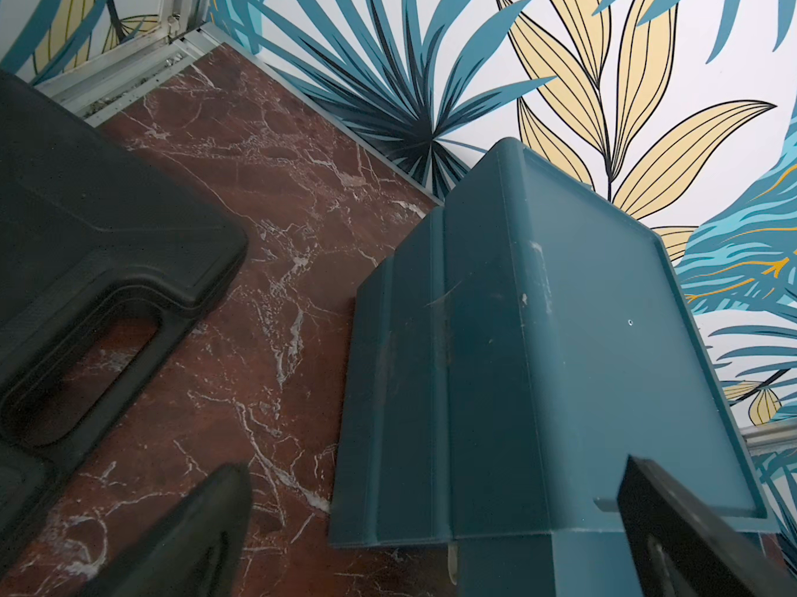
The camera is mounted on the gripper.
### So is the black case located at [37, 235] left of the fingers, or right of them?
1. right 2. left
2

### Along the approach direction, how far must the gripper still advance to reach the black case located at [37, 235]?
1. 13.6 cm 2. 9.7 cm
1

